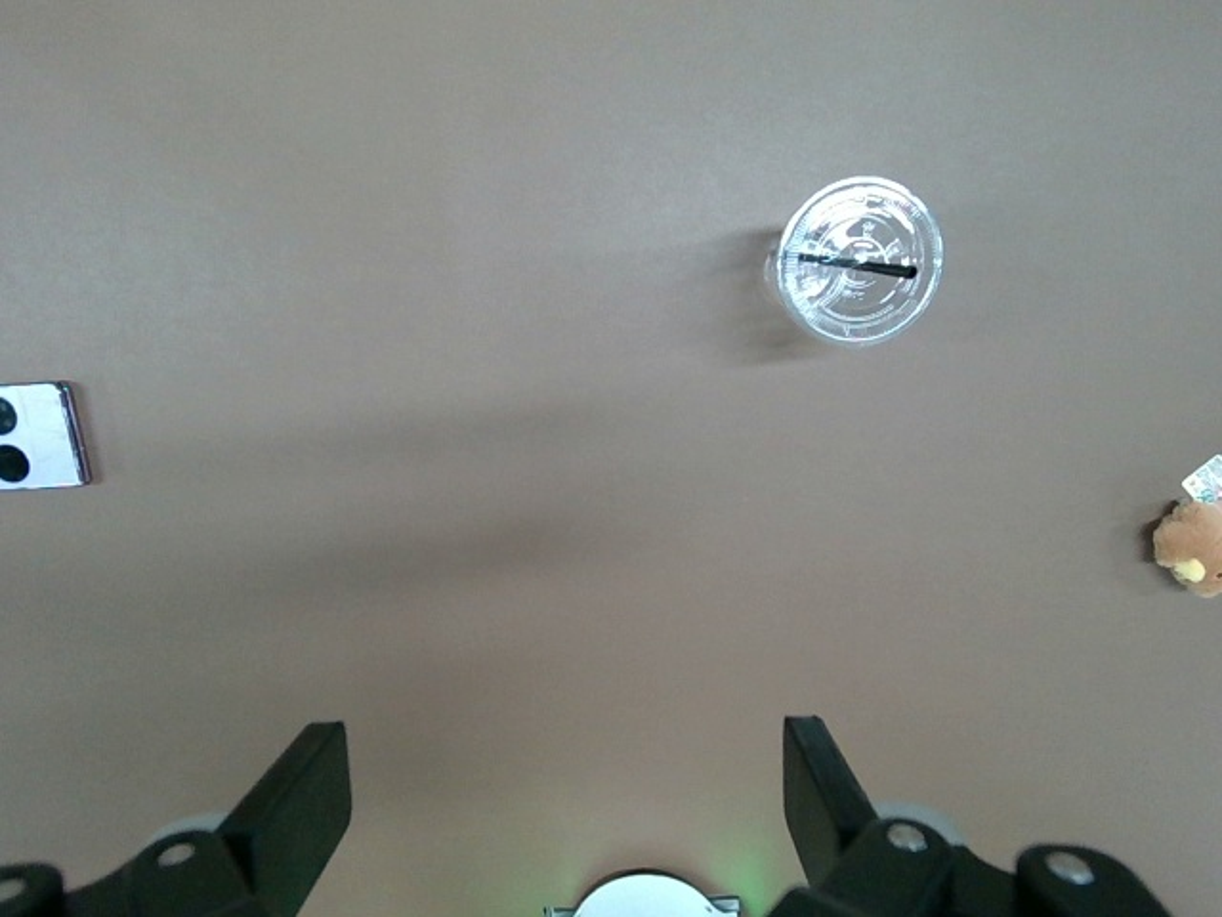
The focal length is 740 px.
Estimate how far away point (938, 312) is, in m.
0.58
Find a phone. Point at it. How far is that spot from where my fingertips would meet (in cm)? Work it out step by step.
Where the fingertips would meet: at (567, 730), depth ~ 16.4 cm
Phone: at (41, 438), depth ~ 59.5 cm
Ahead = object depth - fingertip depth = 59.5 - 16.4 = 43.1 cm
Right of the fingertips ~ -45.7 cm
Down from the fingertips ~ -7.8 cm
Straight-line distance = sqrt(ahead**2 + right**2 + down**2) = sqrt(43.1**2 + (-45.7)**2 + (-7.8)**2) = 63.3 cm
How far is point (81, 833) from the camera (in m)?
0.70
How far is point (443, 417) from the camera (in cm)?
60.7
